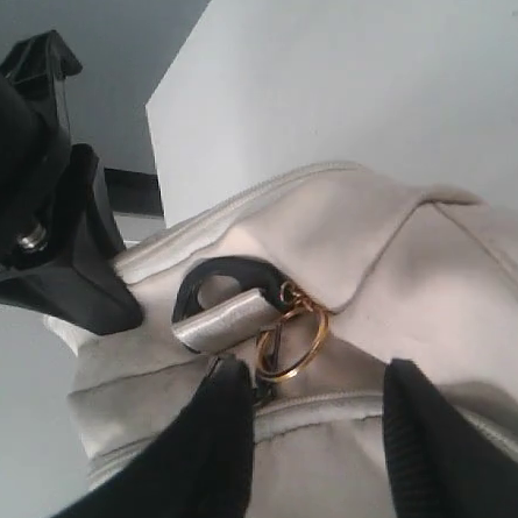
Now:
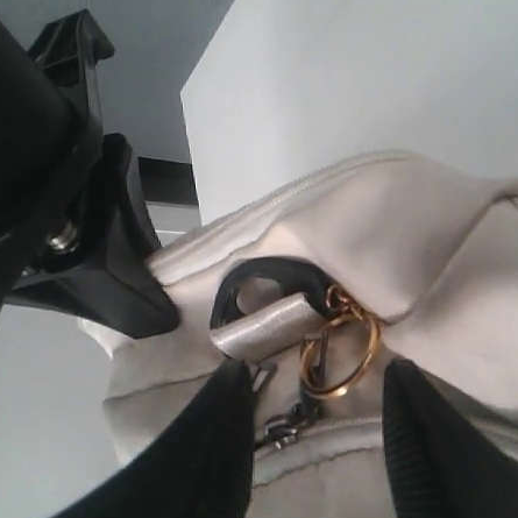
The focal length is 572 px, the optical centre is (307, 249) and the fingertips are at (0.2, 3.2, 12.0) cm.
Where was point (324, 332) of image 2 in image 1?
[278, 323]
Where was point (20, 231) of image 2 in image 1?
out of view
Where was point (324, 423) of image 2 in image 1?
[276, 403]
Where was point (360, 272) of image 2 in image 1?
[309, 269]
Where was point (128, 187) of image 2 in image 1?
[94, 194]
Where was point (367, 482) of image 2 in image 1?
[314, 454]
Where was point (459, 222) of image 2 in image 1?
[390, 223]
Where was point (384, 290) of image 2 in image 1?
[330, 284]
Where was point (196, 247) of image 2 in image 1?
[159, 248]
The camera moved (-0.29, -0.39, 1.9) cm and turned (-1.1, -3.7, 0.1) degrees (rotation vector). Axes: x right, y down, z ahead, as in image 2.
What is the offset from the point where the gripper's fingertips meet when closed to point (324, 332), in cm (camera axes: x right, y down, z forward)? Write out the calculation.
Match in image 1: (278, 323)
Lens distortion: small
Without the rotation = (278, 323) rotated by (1.1, 3.7, -0.1) degrees = (315, 312)
Disparity in y = 312 - 332 = -20 px
Pixels from centre = 312 - 249 = 63 px
Depth = (focal length * move down - pixels from centre * move ahead) / disparity = (572 * (-0.39) - 63 * 1.9) / (-20) = (-223.08 - 119.7) / (-20) = -342.78 / (-20) = 17.1 cm
Right of the camera = (x - centre x) * depth / focal length = (324 - 307) * 17.1 / 572 = 0.5 cm
Down from the camera = (y - centre y) * depth / focal length = (332 - 249) * 17.1 / 572 = 2.5 cm
Offset = (right, down, depth) - fingertips = (0.5, 2.5, 17.1) - (0.2, 3.2, 12.0) = (0.3, -0.7, 5.1) cm
Between the fingers? no
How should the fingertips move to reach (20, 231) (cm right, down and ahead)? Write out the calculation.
Match in image 1: out of view, so can't triangulate
Depth ≈ 15.3 cm
Right of the camera = (x - centre x) * depth / focal length = (20 - 307) * 15.3 / 572 = -7.7 cm
Down from the camera = (y - centre y) * depth / focal length = (231 - 249) * 15.3 / 572 = -0.5 cm
Offset = (right, down, depth) - fingertips = (-7.7, -0.5, 15.3) - (0.2, 3.2, 12.0) = (-7.9, -3.7, 3.3) cm
Between the fingers? no
